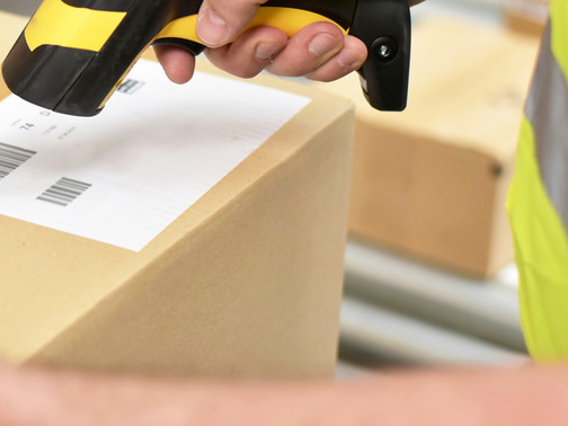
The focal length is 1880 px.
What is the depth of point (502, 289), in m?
1.304
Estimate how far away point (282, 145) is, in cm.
87.2
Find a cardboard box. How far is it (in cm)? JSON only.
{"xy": [444, 149], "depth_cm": 128.2}
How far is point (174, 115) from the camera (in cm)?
90.4
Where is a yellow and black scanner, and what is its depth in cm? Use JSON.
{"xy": [165, 8], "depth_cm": 85.5}
